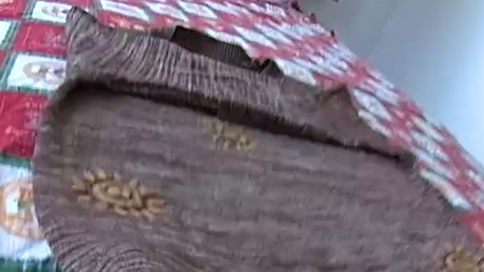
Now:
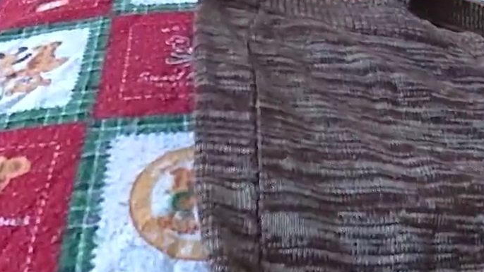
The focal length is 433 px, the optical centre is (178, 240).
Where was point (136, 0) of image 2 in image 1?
[33, 17]
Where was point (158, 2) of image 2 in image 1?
[43, 19]
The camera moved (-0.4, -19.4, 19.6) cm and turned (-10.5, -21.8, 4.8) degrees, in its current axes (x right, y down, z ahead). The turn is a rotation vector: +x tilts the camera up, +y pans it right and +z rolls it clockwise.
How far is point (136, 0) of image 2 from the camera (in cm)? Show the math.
Same point in image 1: (33, 17)
Lens distortion: too large to triangulate
Estimated depth ≈ 23.6 cm
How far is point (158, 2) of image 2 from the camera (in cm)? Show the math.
Same point in image 1: (43, 19)
Lens distortion: too large to triangulate
Estimated depth ≈ 23.4 cm
